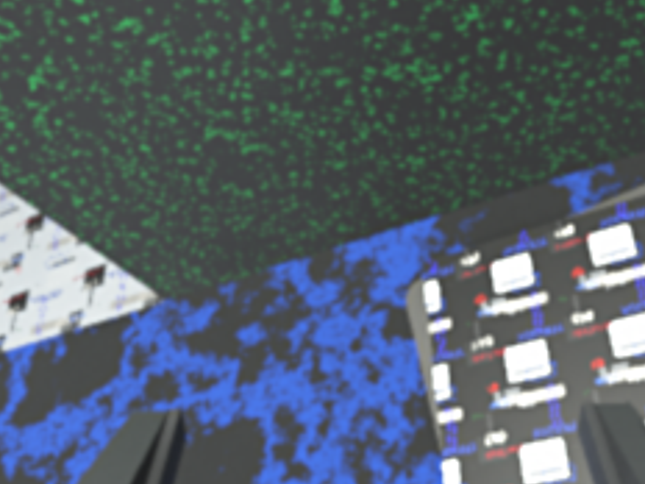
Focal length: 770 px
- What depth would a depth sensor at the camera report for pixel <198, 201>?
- 1031 millimetres
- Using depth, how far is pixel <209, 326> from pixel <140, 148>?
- 471 millimetres
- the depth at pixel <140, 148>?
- 950 millimetres
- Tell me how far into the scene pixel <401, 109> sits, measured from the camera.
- 896 millimetres
